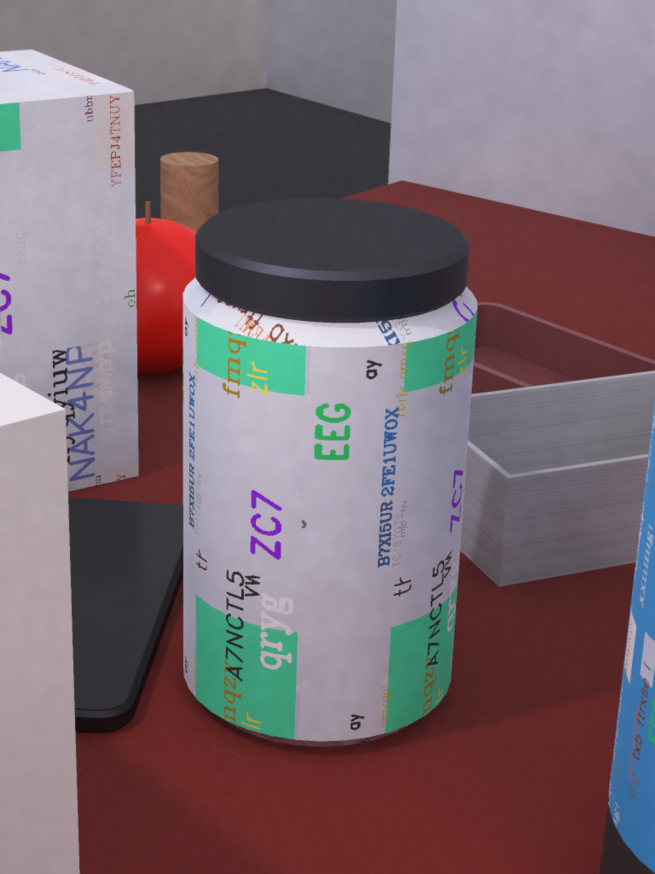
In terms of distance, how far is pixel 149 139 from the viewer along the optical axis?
13.179 ft

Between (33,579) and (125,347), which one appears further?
(125,347)

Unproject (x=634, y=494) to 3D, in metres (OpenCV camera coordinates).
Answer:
(0.115, 0.022, 0.626)

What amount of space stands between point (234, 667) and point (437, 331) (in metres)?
0.12

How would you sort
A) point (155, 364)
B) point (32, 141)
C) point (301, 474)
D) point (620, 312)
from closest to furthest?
point (301, 474) → point (32, 141) → point (155, 364) → point (620, 312)

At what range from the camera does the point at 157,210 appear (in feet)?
11.28

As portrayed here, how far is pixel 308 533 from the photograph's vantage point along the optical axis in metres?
0.48

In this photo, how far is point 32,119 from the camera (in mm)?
614

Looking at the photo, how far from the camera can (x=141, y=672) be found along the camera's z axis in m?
0.54

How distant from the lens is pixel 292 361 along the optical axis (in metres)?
0.46

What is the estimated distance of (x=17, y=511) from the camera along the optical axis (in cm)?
31.5

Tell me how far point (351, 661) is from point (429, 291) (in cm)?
11.4

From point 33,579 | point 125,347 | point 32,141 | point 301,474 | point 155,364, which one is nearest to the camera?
point 33,579

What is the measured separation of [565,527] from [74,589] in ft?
0.59

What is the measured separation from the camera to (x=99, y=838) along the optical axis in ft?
1.54

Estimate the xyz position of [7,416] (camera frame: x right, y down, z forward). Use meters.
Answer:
(-0.060, -0.004, 0.311)

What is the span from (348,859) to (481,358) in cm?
40.5

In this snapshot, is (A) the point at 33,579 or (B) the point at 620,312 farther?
(B) the point at 620,312

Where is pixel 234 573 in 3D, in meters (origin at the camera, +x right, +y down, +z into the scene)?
(-0.028, 0.041, 0.496)

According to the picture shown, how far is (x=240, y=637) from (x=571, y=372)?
35.2cm

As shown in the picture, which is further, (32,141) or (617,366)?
(617,366)

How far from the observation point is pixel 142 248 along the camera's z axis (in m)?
0.77

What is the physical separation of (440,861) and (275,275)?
0.17 m
